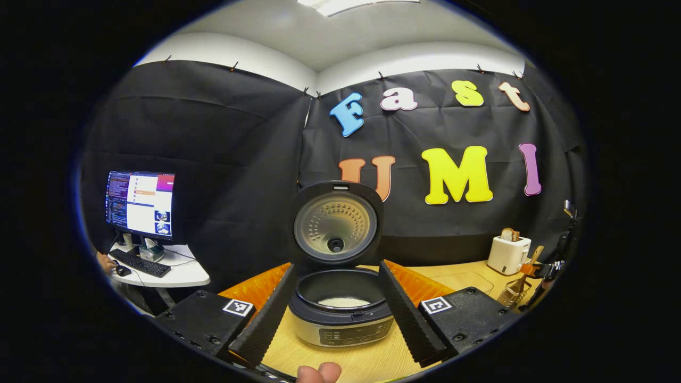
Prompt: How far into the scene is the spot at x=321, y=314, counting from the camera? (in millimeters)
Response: 202 millimeters.

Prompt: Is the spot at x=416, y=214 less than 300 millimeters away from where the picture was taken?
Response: Nope.

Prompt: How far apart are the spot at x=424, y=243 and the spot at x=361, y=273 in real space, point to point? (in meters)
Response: 0.453 meters.

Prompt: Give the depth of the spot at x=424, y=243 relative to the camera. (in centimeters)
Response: 66.2 centimeters.

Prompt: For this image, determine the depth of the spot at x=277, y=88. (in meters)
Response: 0.888 meters.

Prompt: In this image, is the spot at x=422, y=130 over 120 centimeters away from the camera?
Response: Nope.

